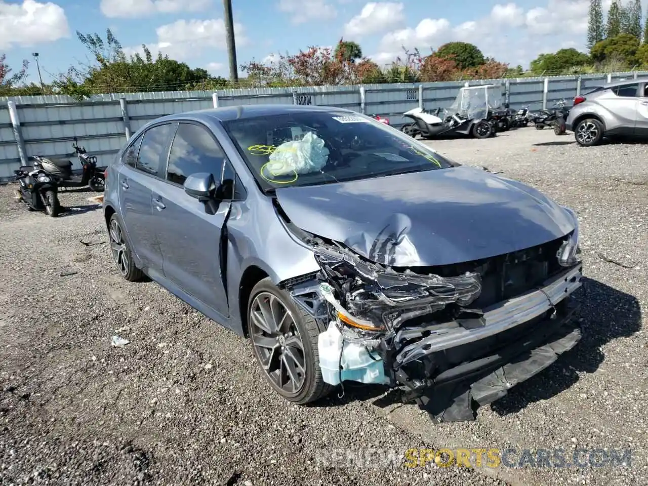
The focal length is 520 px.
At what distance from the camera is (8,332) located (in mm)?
4547

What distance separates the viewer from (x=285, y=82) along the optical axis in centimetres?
2467

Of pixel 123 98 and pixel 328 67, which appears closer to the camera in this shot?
pixel 123 98

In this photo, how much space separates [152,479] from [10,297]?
369 centimetres

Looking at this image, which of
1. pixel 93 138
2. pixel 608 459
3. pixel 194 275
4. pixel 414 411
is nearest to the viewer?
pixel 608 459

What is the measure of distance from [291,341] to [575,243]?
180cm

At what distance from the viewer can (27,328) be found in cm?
461

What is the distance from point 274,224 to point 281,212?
0.10 m

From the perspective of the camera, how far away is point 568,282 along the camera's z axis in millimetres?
3080

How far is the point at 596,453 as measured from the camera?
2633mm

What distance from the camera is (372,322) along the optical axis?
2.55 meters

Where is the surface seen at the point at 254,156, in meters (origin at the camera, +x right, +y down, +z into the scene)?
(-0.48, -0.59, 3.59)

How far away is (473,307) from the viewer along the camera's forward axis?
2678 millimetres

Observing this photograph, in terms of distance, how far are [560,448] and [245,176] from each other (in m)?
2.40

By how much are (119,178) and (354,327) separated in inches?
141

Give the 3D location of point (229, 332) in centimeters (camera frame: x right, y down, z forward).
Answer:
(-78, 74, 430)

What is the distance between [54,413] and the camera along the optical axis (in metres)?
3.30

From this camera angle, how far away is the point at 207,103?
1698 centimetres

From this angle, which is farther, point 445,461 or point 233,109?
point 233,109

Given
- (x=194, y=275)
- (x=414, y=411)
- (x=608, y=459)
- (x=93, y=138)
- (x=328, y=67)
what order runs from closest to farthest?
1. (x=608, y=459)
2. (x=414, y=411)
3. (x=194, y=275)
4. (x=93, y=138)
5. (x=328, y=67)

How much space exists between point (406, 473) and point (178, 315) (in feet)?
9.13

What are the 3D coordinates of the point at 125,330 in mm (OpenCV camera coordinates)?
(-1709, 753, 4496)

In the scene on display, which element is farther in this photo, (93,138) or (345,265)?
(93,138)
